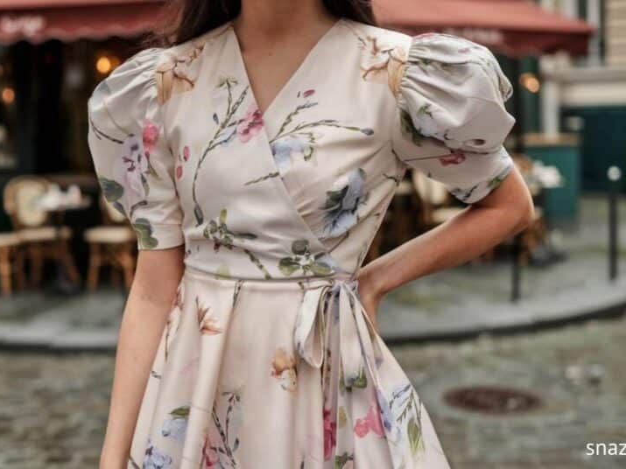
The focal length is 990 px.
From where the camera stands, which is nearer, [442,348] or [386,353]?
[386,353]

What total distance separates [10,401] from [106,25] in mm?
4007

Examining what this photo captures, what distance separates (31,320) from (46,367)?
4.98ft

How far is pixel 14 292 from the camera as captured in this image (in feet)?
35.8

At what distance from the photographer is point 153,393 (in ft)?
5.97

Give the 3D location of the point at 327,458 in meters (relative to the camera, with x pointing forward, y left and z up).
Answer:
(1.71, -0.02, -0.39)

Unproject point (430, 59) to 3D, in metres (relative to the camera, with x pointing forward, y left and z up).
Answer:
(1.72, -0.20, 0.30)

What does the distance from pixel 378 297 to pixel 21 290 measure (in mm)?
9897

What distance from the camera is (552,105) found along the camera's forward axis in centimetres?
2093

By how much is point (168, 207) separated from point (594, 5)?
20624 mm

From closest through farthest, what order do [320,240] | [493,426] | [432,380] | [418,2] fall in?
[320,240] → [493,426] → [432,380] → [418,2]

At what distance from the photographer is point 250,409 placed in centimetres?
173

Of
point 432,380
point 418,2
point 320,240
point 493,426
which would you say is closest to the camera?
point 320,240

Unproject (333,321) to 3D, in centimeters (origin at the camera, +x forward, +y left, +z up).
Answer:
(171, -3, -15)

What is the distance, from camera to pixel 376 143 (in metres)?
1.68

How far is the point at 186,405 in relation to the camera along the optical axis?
1.78 metres

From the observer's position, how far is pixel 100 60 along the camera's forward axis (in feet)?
40.5

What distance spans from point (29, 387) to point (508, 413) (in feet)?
11.4

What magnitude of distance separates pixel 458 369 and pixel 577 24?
22.5 ft

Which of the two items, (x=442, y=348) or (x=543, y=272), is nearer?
(x=442, y=348)

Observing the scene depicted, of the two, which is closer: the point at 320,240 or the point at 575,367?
the point at 320,240

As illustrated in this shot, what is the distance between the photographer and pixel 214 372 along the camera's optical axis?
1714mm

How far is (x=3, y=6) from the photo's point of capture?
9596 mm
